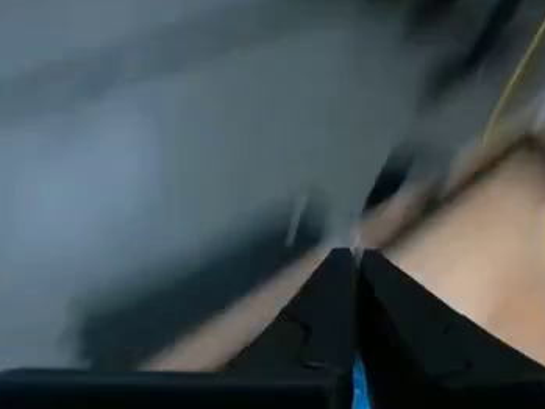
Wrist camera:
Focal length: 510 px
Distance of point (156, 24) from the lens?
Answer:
6.0 feet
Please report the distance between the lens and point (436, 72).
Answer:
6.4 feet
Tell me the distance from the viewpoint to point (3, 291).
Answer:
4.0 feet
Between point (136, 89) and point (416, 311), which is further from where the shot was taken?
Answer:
point (136, 89)
